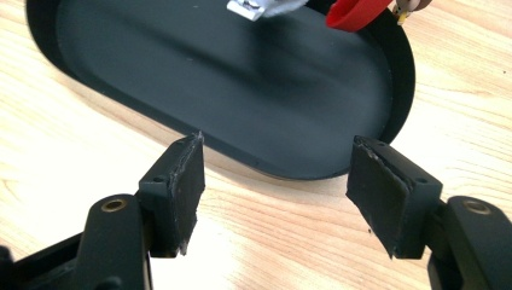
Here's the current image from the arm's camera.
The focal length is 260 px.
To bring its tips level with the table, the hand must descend 8.9 centimetres.
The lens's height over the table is 20.1 centimetres.
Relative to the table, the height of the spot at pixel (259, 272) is 0.0 centimetres.
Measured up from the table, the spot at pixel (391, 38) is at 1.7 centimetres.
